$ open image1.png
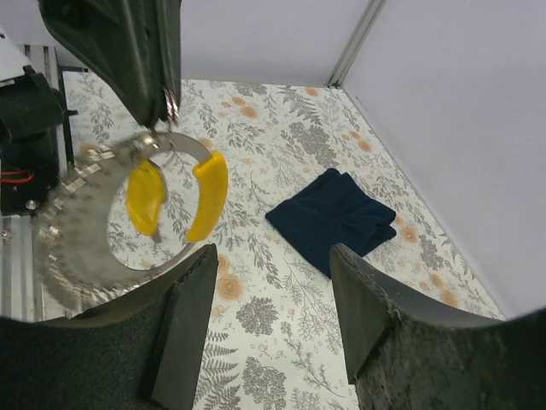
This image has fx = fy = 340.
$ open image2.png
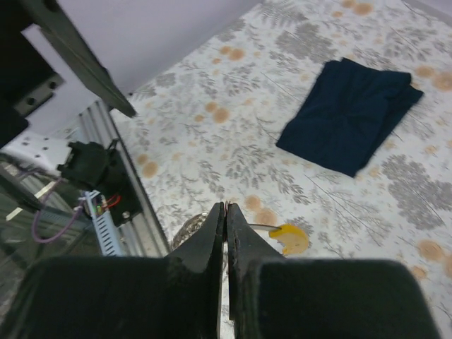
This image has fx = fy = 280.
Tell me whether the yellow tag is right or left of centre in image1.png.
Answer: Left
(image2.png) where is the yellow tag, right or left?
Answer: Right
